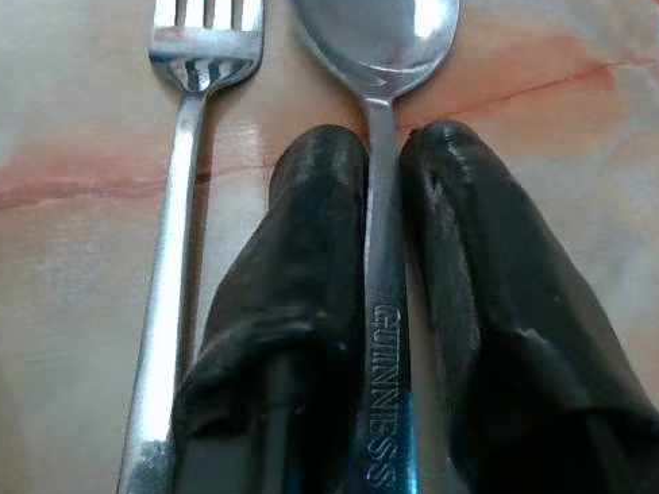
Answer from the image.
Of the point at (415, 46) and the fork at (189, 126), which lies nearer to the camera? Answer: The fork at (189, 126).
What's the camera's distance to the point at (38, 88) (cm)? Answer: About 10.9 cm.
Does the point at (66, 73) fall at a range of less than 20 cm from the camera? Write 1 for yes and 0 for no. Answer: 1
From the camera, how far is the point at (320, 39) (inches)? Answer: About 4.8 in.
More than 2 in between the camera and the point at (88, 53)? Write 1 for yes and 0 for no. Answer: 1
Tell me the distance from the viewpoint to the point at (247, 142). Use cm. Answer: About 10.7 cm.
